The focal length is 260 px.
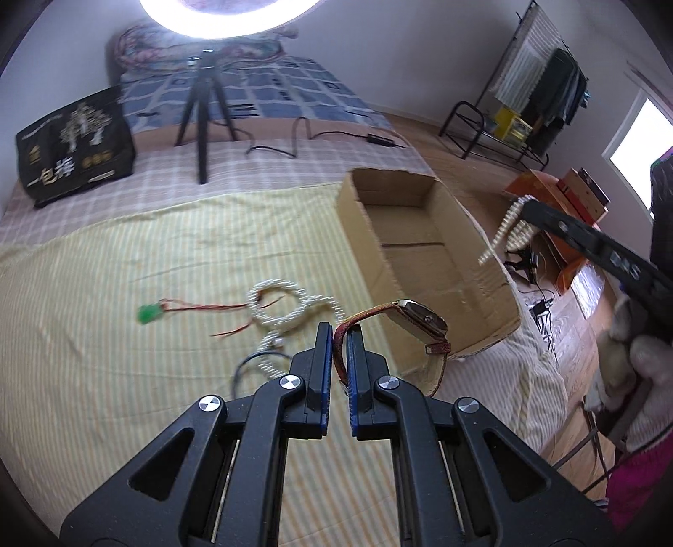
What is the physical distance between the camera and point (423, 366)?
0.695 feet

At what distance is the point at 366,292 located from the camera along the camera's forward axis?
0.294 m

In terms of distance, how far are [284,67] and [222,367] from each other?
3.989 ft

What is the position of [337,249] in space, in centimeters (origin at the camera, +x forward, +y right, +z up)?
(31.8, 0.0, 2.0)

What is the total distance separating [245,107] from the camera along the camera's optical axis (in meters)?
0.540

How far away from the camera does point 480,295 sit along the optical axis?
32.2cm

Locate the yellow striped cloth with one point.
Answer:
(105,316)

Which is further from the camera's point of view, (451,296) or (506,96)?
(506,96)

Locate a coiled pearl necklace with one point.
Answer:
(290,309)

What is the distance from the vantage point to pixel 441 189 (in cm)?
37.5

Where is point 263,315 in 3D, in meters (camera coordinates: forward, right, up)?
(0.240, -0.071, -0.048)

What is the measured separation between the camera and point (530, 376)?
0.922 ft

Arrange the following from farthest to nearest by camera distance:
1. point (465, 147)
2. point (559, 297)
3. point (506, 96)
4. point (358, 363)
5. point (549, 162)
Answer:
point (549, 162), point (465, 147), point (506, 96), point (559, 297), point (358, 363)

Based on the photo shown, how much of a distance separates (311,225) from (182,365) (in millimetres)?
223

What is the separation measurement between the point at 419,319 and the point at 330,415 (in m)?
0.148

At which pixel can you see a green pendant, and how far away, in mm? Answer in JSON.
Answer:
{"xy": [148, 314], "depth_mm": 205}

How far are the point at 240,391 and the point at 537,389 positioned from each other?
0.405m

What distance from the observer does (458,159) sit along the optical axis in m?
1.547

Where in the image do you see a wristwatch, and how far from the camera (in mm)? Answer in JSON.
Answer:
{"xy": [421, 318], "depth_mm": 118}

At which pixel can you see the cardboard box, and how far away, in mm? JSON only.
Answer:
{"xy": [496, 314], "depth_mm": 294}

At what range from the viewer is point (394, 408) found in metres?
0.069
